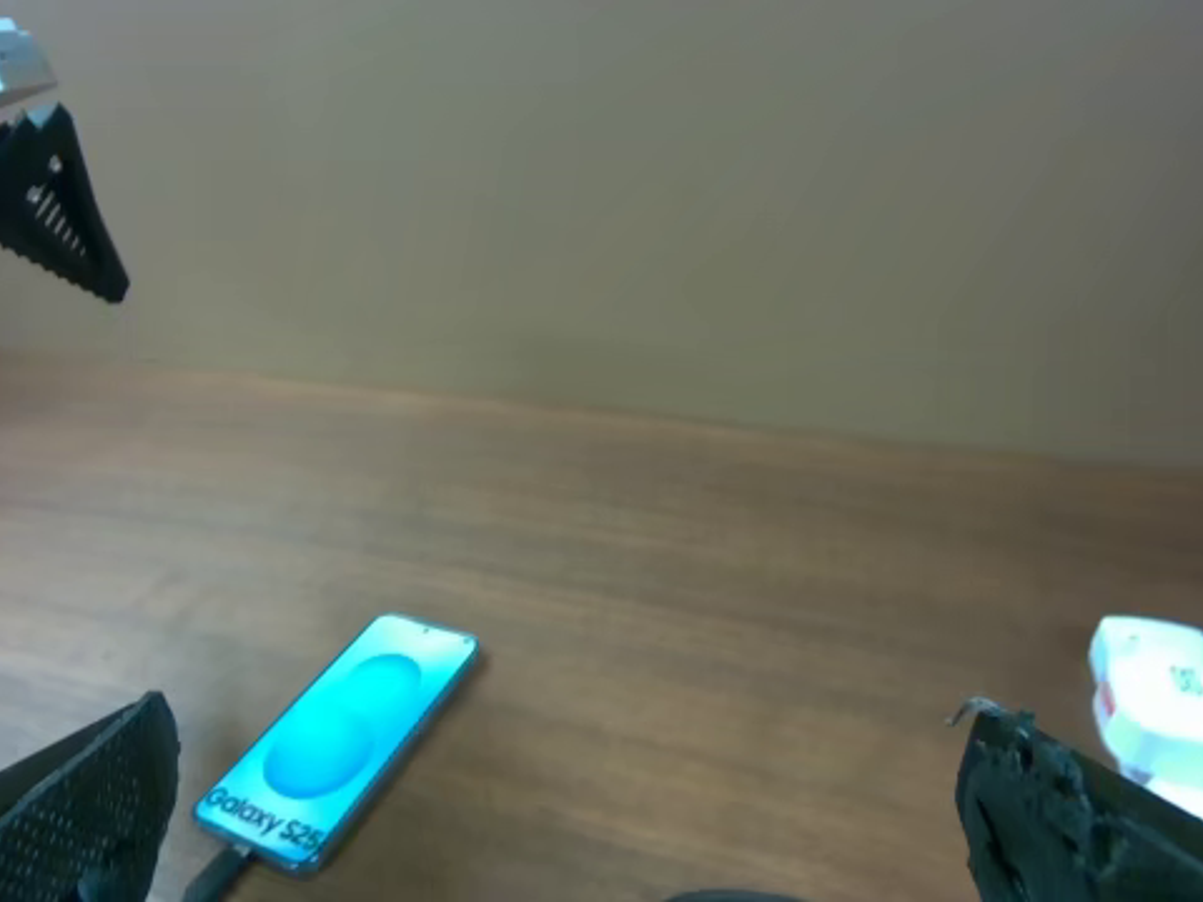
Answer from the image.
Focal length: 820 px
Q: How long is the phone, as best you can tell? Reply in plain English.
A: At full length, the phone measures close to 143 mm.
